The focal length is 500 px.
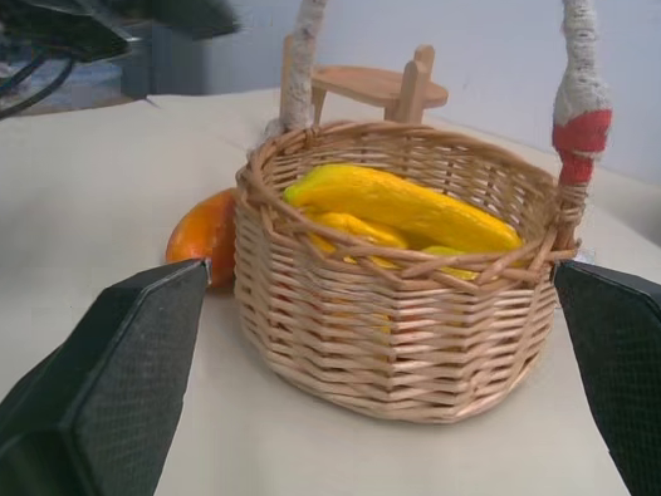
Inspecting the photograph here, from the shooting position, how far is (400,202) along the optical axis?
1.099 ft

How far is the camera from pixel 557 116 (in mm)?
232

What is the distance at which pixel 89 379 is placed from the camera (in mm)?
59

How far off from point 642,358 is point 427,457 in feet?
0.627

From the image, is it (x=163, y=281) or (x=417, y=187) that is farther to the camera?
(x=417, y=187)

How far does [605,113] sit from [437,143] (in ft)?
0.561

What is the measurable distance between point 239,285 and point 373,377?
9.7 cm

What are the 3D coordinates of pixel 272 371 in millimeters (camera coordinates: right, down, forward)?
(-33, 71, 287)

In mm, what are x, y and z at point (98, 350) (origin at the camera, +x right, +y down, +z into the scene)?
(-29, 13, 63)

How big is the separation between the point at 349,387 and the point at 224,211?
6.15 inches

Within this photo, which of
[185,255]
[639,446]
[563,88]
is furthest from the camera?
[185,255]

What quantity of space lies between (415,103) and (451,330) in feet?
1.150

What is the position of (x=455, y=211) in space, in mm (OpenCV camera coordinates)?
(85, -25, 337)

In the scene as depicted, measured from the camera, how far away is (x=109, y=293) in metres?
0.075

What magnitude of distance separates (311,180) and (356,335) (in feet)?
0.383

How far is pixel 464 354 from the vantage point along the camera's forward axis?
23.7 centimetres

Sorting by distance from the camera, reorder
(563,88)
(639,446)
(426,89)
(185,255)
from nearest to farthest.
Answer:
1. (639,446)
2. (563,88)
3. (185,255)
4. (426,89)

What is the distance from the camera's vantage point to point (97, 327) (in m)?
0.067

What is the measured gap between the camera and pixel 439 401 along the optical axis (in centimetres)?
25.1

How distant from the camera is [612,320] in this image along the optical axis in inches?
3.07

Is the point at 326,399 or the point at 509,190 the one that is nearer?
the point at 326,399

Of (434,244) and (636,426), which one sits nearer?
(636,426)

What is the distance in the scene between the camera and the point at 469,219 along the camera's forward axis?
1.098ft
